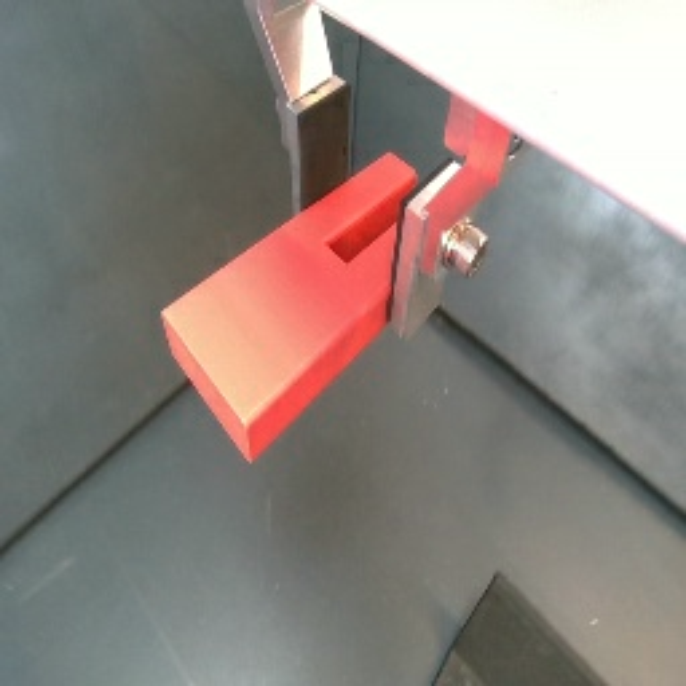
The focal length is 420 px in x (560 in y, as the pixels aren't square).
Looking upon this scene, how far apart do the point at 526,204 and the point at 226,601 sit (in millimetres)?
282

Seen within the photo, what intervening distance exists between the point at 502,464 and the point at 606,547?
2.74 inches

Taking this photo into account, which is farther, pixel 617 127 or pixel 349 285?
pixel 349 285

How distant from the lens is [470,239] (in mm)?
113

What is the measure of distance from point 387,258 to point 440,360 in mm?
191

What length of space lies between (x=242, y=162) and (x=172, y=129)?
50mm

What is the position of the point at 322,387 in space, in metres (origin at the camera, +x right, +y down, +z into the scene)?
(-0.004, 0.010, 0.129)

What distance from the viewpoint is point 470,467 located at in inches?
10.96

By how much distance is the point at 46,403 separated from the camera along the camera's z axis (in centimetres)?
24.2

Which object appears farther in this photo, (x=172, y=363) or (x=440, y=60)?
(x=172, y=363)

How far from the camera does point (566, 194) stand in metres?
0.294

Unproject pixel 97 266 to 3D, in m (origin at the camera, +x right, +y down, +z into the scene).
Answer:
(-0.145, -0.036, 0.255)

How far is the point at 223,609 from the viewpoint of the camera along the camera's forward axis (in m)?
0.230

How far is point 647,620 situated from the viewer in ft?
0.784

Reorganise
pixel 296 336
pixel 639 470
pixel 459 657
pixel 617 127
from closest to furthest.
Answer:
pixel 617 127
pixel 296 336
pixel 459 657
pixel 639 470

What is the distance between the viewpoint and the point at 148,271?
0.272m

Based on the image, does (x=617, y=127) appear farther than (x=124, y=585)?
No

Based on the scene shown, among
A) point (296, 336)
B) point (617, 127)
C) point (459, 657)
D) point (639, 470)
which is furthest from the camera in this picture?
point (639, 470)

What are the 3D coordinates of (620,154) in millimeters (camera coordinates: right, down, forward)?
(42, -21, 61)

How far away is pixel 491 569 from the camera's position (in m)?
0.248

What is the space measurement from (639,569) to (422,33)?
282 millimetres

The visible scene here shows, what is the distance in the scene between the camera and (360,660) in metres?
0.222

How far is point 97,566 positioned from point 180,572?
47 mm
